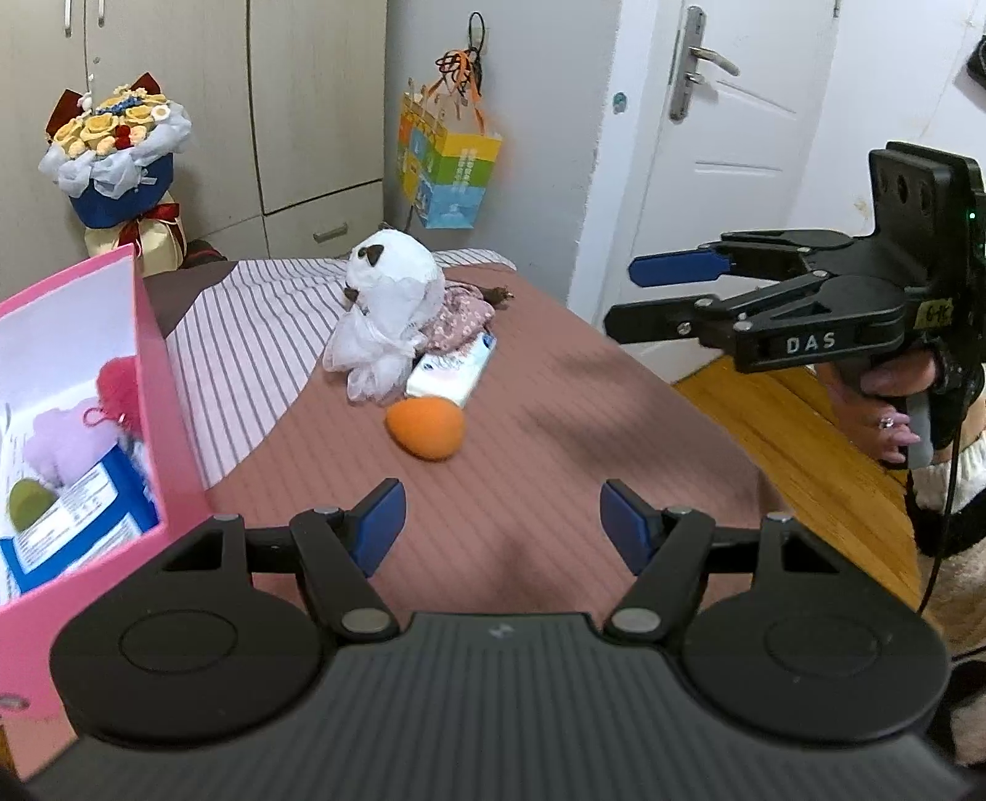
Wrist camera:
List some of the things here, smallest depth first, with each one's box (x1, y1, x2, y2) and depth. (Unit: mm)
1. red plush toy: [84, 356, 142, 439], 225 mm
2. orange toy: [385, 397, 465, 461], 272 mm
3. white plush toy: [322, 229, 444, 402], 306 mm
4. white wet wipes pack: [405, 331, 497, 407], 320 mm
5. colorful gift bag: [84, 193, 187, 277], 585 mm
6. colorful gift bag: [397, 79, 502, 229], 697 mm
7. white door: [250, 0, 386, 214], 780 mm
8. white door: [607, 0, 837, 381], 845 mm

